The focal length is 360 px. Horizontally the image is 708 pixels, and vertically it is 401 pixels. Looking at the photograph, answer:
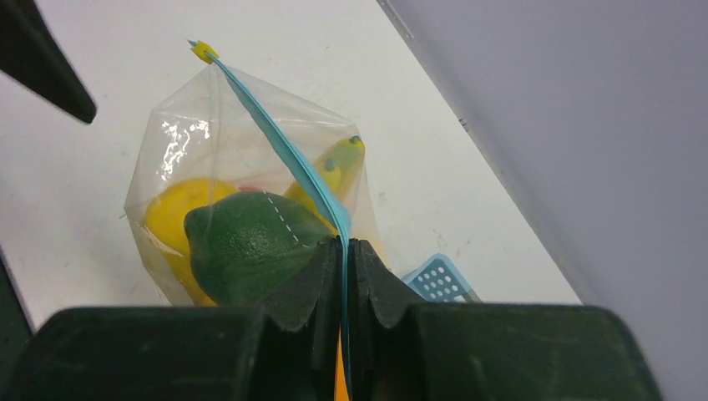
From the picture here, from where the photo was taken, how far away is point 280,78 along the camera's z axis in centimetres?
58.8

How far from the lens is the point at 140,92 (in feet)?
1.59

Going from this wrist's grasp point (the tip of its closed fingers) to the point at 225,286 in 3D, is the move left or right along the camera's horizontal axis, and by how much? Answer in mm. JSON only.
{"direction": "left", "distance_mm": 56}

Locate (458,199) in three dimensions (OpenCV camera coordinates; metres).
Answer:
(0.189, -0.001, 0.639)

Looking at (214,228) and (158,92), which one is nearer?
(214,228)

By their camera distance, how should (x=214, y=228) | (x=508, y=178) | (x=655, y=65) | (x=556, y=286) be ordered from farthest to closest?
(x=508, y=178) → (x=556, y=286) → (x=655, y=65) → (x=214, y=228)

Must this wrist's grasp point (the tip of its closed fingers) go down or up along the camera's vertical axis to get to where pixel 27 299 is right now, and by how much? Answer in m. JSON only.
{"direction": "down", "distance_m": 0.080}

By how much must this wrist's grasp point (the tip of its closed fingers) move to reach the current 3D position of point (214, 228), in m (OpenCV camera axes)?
(-0.063, -0.005, 0.025)

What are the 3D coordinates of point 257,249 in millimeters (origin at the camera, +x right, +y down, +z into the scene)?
(-43, 22, 165)

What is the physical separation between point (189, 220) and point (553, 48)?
0.62m

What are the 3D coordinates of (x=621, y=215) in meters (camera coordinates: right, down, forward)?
(0.440, 0.026, 0.583)

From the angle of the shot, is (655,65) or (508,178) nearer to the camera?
(655,65)

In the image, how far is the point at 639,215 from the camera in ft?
1.84

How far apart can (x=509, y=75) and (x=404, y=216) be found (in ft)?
1.07

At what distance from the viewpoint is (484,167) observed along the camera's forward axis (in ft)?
2.29

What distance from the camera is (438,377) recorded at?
34 millimetres

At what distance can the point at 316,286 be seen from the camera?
9.2cm

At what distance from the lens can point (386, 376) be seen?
0.187 feet

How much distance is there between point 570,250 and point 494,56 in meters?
0.39

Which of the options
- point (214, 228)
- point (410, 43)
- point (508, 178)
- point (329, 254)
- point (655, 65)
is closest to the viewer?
point (329, 254)

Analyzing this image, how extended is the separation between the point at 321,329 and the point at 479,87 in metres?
0.72

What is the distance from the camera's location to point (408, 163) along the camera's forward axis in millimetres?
625

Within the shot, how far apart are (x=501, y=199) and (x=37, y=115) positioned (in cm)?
71.0

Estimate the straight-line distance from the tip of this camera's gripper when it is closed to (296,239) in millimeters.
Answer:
26

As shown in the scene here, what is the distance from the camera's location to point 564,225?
67.0 cm

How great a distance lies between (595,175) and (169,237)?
64.4 cm

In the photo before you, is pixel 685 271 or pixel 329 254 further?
pixel 685 271
